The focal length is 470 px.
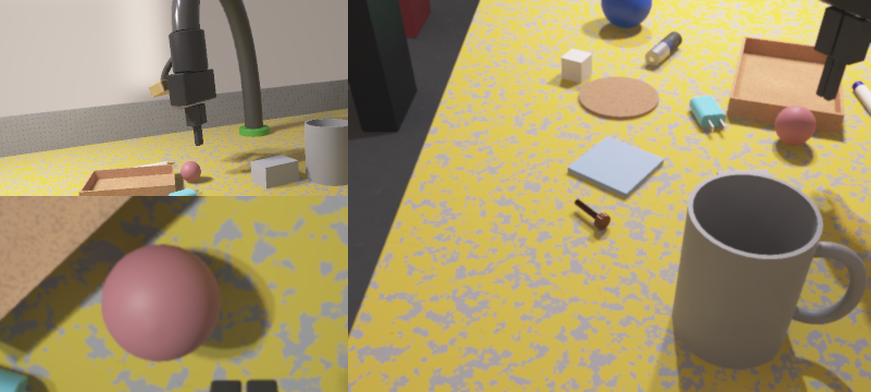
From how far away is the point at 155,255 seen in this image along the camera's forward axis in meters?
0.152

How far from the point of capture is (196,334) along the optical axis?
0.151 m

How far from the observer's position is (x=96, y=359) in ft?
0.657

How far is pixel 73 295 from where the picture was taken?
190 millimetres

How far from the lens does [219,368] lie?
196mm

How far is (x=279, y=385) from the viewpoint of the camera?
19.6 centimetres

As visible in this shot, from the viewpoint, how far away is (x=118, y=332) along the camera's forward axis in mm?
153

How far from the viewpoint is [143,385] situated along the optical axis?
203 mm
